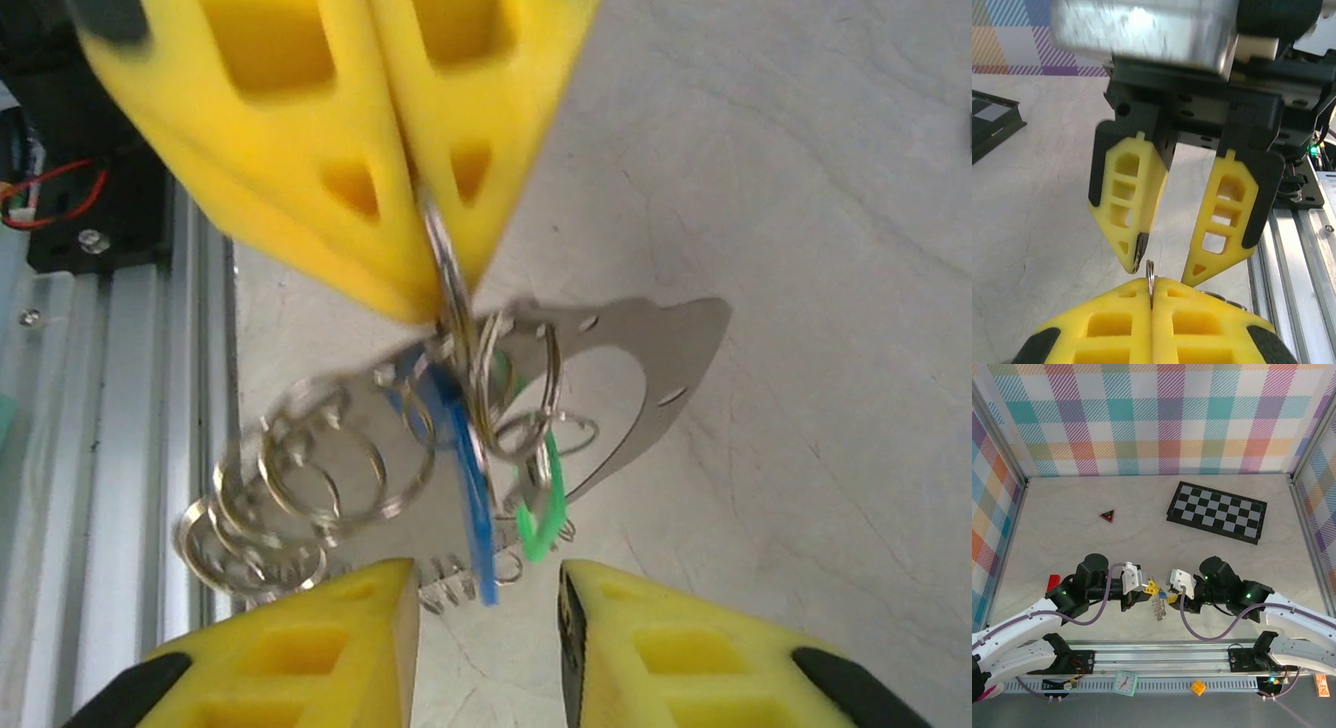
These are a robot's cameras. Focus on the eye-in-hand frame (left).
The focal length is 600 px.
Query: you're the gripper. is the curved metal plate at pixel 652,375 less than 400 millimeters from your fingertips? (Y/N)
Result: Y.
